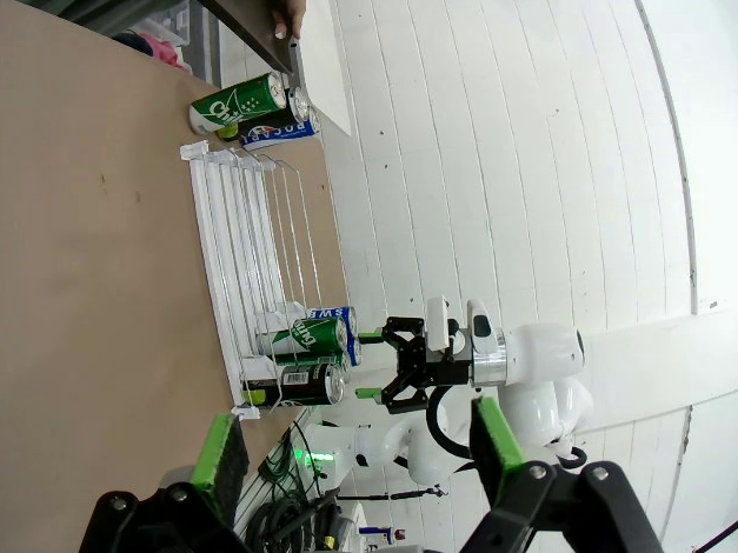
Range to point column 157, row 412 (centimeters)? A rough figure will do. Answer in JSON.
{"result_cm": 40}
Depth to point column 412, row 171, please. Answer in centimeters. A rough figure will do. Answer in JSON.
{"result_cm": 204}
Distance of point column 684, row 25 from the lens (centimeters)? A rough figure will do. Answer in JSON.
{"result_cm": 166}
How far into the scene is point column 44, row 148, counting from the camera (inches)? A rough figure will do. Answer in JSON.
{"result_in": 11}
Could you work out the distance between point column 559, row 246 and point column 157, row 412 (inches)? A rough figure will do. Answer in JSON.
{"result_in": 77}
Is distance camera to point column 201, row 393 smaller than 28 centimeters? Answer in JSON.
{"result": false}
